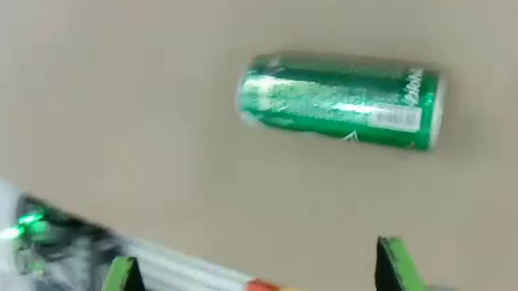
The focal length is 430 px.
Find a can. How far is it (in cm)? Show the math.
Location: (339, 100)
Edges: (240, 82), (442, 111)
Apparent span = √((442 − 240)² + (111 − 82)²) = 204 px
True span ≈ 13.5 cm
Distance from the camera = focal length × true span / apparent span = 430 × 13.5 / 204 = 28.5 cm
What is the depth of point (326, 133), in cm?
27.9
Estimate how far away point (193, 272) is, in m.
0.628
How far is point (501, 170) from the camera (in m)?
0.281
